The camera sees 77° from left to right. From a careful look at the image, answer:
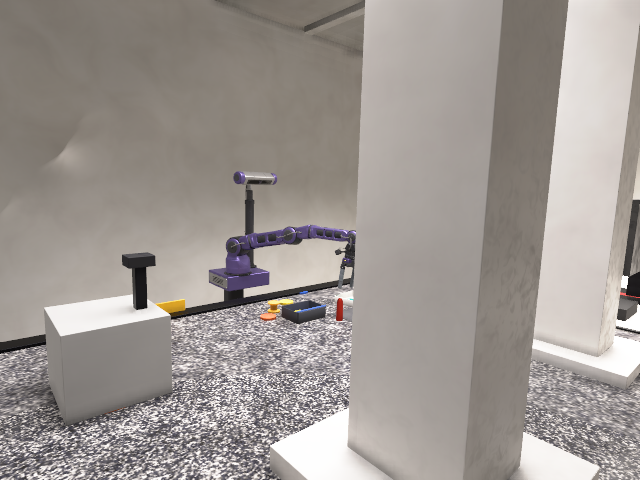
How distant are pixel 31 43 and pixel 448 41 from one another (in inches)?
129.96

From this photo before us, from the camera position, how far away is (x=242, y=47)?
151.21 inches

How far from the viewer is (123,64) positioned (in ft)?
10.480

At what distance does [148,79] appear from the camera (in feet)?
10.921

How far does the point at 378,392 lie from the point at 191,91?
348.4 cm

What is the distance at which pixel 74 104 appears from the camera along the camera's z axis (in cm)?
301.2

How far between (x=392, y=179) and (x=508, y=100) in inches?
8.10

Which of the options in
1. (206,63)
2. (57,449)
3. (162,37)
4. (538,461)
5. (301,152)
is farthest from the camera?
(301,152)

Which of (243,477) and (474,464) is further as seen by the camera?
(243,477)

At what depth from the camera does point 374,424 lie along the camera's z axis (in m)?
0.753

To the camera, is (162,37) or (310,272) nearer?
(162,37)

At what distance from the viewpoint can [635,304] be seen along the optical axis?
2111mm

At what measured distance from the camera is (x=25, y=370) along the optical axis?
3.940 feet

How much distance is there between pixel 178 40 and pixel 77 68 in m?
0.861

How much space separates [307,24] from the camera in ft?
13.439

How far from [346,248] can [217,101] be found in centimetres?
248.1

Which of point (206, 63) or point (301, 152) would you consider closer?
point (206, 63)

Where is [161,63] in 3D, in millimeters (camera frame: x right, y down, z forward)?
(-1330, -1481, 3380)

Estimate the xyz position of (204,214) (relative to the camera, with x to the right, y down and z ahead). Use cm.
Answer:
(-108.8, -24.0, 379.4)

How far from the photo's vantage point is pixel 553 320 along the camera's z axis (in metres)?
1.407

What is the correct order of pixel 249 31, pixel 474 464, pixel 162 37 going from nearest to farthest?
1. pixel 474 464
2. pixel 162 37
3. pixel 249 31

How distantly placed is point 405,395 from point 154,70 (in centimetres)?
349.3

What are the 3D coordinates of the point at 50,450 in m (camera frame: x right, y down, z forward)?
(-0.571, 0.446, 0.853)
